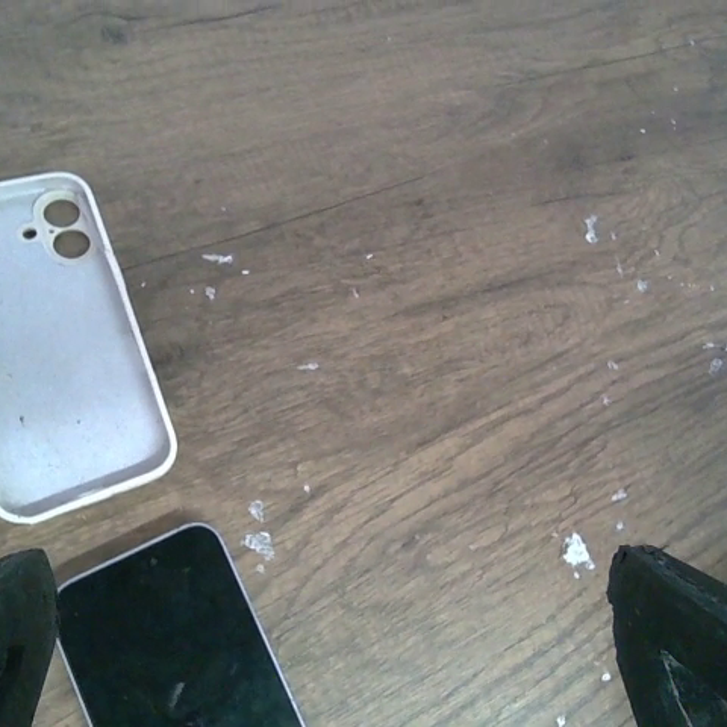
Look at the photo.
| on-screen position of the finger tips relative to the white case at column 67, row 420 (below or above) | Below. |
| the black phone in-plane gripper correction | 6.5cm to the left / 12.5cm down. |
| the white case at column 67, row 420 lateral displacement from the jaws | 11.2cm to the left. |
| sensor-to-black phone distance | 23.2cm. |
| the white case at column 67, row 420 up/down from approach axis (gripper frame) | 5.5cm down. |
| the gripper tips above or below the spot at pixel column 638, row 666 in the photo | Above. |
